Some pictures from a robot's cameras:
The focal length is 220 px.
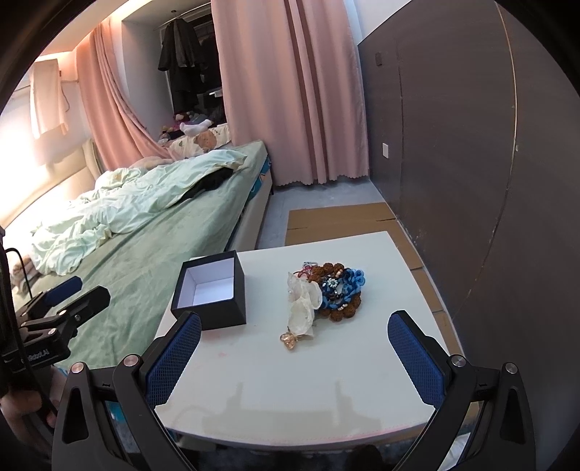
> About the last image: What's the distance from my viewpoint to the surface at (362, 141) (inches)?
60.1
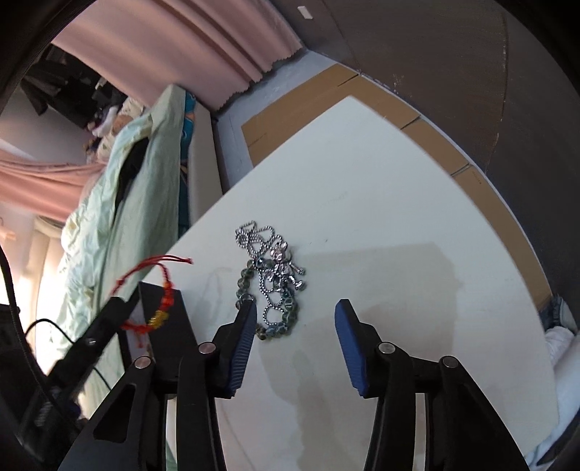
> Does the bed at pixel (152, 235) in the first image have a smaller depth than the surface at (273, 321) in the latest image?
no
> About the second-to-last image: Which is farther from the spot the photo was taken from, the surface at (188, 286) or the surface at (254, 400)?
surface at (188, 286)
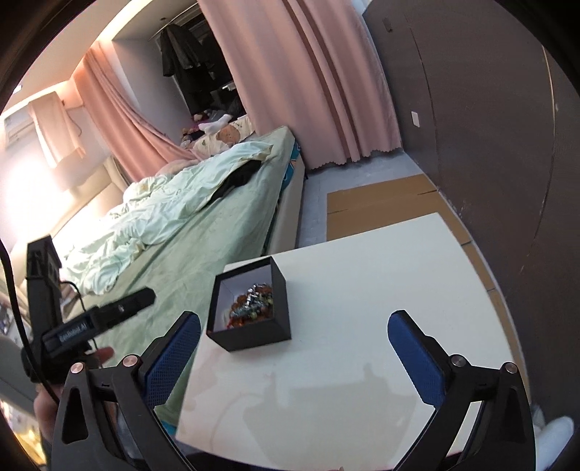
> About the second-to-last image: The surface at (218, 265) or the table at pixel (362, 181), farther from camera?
surface at (218, 265)
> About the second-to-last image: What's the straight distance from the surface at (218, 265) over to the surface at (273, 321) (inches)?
3.5
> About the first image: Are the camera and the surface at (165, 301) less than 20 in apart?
yes
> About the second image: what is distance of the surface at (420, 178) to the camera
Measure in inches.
5.4
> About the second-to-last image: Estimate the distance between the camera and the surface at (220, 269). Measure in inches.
8.7
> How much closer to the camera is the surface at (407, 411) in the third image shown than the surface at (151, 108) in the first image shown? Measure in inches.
58.8
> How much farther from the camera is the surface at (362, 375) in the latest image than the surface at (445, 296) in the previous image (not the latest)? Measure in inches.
4.1
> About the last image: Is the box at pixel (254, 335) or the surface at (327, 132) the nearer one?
box at pixel (254, 335)
